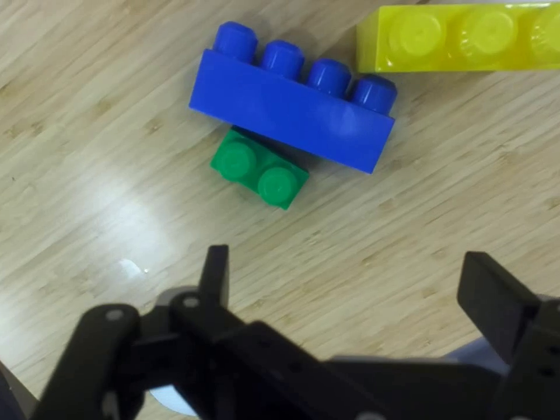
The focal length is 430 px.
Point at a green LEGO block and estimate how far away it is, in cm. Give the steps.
Position in the image: (258, 167)
Endpoints: (219, 147), (298, 193)
Size in pixels = √((298 − 219)² + (193 − 147)²) = 91 px
Physical size ≈ 5.8 cm
Depth = focal length × physical size / size in pixels = 430 × 5.8 / 91 = 27.4 cm
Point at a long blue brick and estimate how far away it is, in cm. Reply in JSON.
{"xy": [293, 111], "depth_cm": 26.5}
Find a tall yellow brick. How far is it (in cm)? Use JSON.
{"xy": [480, 38], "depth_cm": 18.3}
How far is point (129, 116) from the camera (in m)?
0.299
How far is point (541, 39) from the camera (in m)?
0.184
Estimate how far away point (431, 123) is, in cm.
29.5
